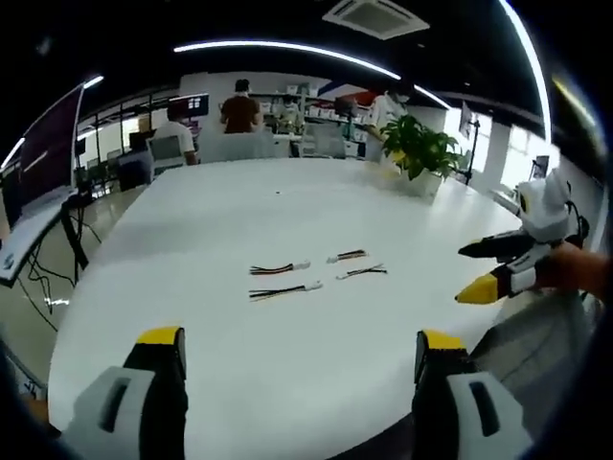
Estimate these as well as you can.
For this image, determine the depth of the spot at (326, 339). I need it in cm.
Somewhere near 21.1 centimetres.
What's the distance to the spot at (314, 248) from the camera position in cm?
The camera is 36.6 centimetres from the spot at (314, 248).
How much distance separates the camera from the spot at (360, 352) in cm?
It's roughly 19.7 centimetres from the lens.
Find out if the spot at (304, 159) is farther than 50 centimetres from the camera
Yep.
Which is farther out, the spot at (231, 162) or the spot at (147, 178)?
The spot at (147, 178) sits farther back.
